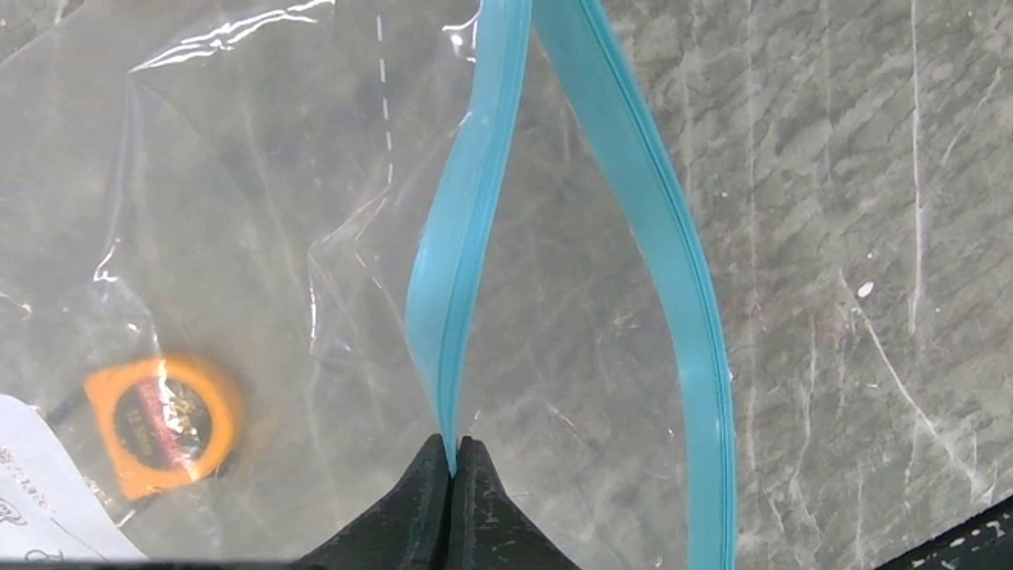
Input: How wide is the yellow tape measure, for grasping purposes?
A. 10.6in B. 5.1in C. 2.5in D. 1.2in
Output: C.
